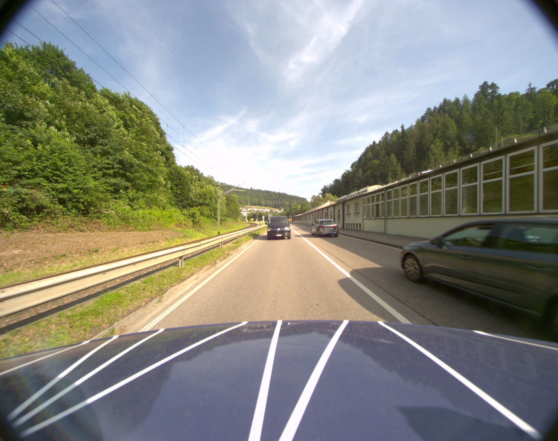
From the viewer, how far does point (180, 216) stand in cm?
3048

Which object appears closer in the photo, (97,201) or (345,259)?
(345,259)

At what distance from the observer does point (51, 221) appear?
1254cm

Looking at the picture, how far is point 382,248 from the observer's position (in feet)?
33.4

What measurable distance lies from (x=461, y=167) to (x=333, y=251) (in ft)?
25.5

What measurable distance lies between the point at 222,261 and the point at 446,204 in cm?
1207

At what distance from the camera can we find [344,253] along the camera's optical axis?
358 inches

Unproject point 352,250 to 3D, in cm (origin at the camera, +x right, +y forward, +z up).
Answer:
(358, 962, -137)

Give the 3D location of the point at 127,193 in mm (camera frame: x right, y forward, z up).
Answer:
(-17232, 22203, 3351)

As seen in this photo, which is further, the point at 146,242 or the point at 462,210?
the point at 146,242

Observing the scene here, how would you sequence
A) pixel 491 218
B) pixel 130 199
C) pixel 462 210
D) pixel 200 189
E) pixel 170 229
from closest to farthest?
pixel 491 218
pixel 462 210
pixel 130 199
pixel 170 229
pixel 200 189

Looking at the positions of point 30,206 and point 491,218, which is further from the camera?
point 30,206

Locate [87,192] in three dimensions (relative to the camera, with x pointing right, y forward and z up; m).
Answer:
(-14.19, 14.45, 2.23)

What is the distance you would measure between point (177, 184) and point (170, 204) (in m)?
6.06

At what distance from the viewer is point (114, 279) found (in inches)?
141

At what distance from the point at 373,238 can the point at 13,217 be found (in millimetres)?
20852

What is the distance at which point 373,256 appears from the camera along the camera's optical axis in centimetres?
811

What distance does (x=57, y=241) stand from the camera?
10.9m

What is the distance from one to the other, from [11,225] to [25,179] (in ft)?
10.4

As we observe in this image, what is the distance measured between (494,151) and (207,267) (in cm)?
1225

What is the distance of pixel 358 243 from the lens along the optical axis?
12.4 meters

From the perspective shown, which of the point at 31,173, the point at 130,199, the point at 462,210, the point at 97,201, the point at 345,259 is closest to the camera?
the point at 345,259

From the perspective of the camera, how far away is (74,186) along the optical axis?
13650mm
